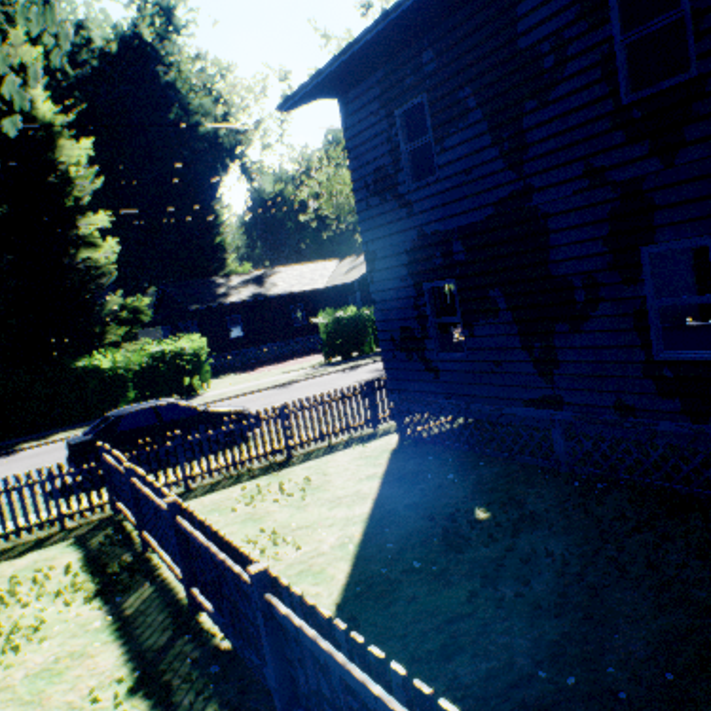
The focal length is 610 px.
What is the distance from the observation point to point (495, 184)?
10.3 meters

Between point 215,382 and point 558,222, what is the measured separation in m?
28.3

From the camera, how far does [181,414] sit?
54.0ft

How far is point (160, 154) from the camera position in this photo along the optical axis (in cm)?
5474

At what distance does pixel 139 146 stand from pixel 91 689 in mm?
50997

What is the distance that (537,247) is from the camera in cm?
978

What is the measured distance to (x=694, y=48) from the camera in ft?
23.4

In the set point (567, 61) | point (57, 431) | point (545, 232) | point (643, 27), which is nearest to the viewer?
point (643, 27)

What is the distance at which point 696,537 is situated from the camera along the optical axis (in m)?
7.23

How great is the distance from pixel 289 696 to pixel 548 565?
356cm

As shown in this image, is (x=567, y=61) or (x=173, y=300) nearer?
(x=567, y=61)

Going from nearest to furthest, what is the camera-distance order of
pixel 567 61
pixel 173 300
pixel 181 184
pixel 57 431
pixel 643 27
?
1. pixel 643 27
2. pixel 567 61
3. pixel 57 431
4. pixel 173 300
5. pixel 181 184

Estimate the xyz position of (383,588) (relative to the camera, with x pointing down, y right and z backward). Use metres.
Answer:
(2.86, 0.36, -7.45)

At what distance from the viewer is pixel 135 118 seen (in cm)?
5422

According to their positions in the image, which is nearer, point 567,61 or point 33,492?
point 567,61

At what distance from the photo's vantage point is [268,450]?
1457 centimetres

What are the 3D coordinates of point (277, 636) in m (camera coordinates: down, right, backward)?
(2.36, -0.65, -5.15)

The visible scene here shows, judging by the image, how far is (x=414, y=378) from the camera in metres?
13.5

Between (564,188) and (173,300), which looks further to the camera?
(173,300)

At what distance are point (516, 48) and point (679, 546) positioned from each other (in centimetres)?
754

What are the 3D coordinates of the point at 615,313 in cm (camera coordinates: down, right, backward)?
(-62, 383, -878)

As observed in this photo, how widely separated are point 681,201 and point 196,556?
7479 millimetres

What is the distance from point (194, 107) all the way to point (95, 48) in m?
8.98
